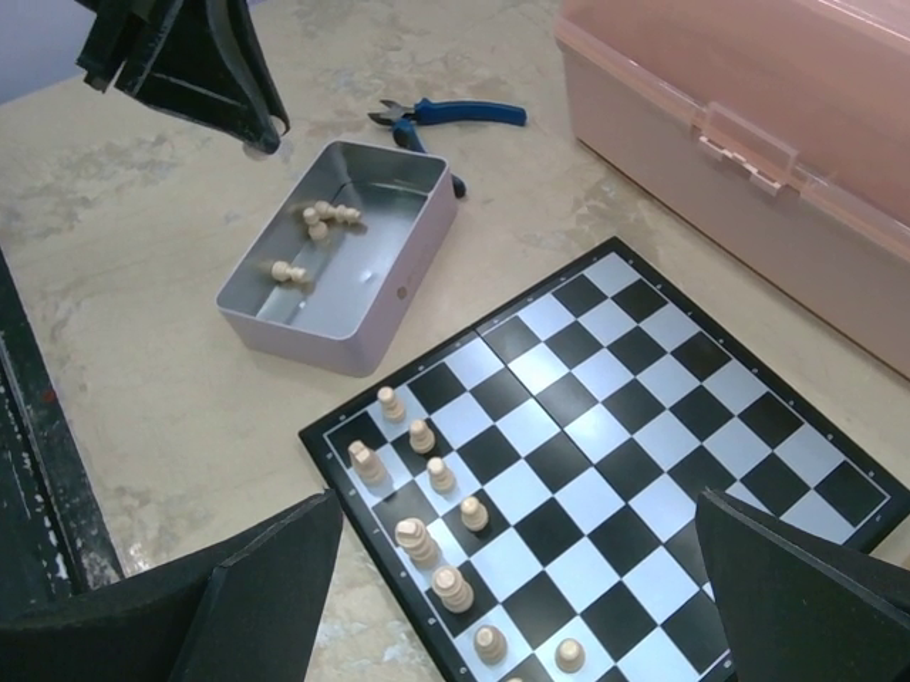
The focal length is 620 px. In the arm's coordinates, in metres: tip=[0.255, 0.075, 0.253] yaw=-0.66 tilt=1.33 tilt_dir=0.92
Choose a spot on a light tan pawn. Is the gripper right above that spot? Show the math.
Light tan pawn: at (452, 588)
Spot straight below the gripper: (541, 647)
Offset right in the picture ≈ -0.044 m
Offset up in the picture ≈ 0.023 m
Picture right, in the arm's axes = (cos(yaw), sin(yaw)) = (cos(-0.66), sin(-0.66)) = (0.790, -0.613)
Picture up, in the arm's axes = (-sin(yaw), cos(yaw)) = (0.613, 0.790)
Move = offset right * picture right + offset up * picture up = -0.044 * (0.790, -0.613) + 0.023 * (0.613, 0.790) = (-0.021, 0.045) m
Goal = tip + move = (0.255, 0.075) + (-0.021, 0.045) = (0.234, 0.120) m
Distance to move = sqrt((-0.021)^2 + 0.045^2) = 0.050 m
Lined up (within 0.02 m)? 0.050 >= 0.02, so no
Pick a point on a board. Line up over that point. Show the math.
Board: at (599, 405)
Spot straight below the gripper: (541, 647)
Offset right in the picture ≈ 0.042 m
Offset up in the picture ≈ 0.149 m
Picture right, in the arm's axes = (cos(yaw), sin(yaw)) = (cos(-0.66), sin(-0.66)) = (0.790, -0.613)
Picture up, in the arm's axes = (-sin(yaw), cos(yaw)) = (0.613, 0.790)
Move = offset right * picture right + offset up * picture up = 0.042 * (0.790, -0.613) + 0.149 * (0.613, 0.790) = (0.125, 0.092) m
Goal = tip + move = (0.255, 0.075) + (0.125, 0.092) = (0.380, 0.167) m
Distance to move = sqrt(0.125^2 + 0.092^2) = 0.155 m
Lined up before the move (within 0.02 m)? 0.155 >= 0.02, so no
